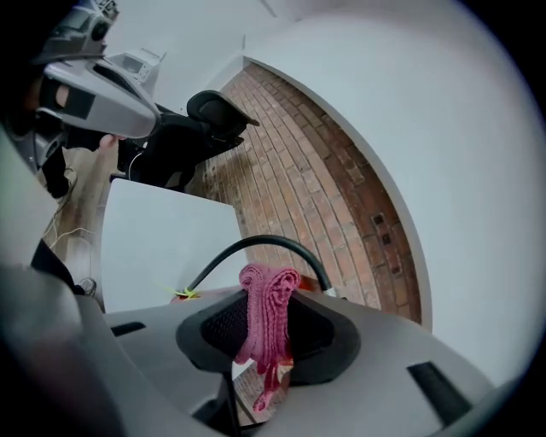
Between the point at (258, 166) and the point at (154, 224), what's the distance? Measure in centimetres. Tell me briefly.
It comes to 59.4 centimetres.
Between the point at (267, 303) and the point at (305, 177), what's the distance? Measure in centimetres. Tell me briefly.
It comes to 57.3 centimetres.
Between the point at (242, 145) and the point at (368, 132), what's the distance? Measure in centimetres. Tell me briefly.
It comes to 76.5 centimetres.
distance camera the point at (196, 247)
Measure in centimetres. Tell me briefly.
It's roughly 47.5 centimetres from the lens.
What's the distance to the point at (267, 303) from the camera position? Measure in centimetres. Tell me briefly.
The depth is 8.8 centimetres.
Depth reading at the point at (305, 177)? Measure in centimetres. Tell me briefly.
About 55.9 centimetres.
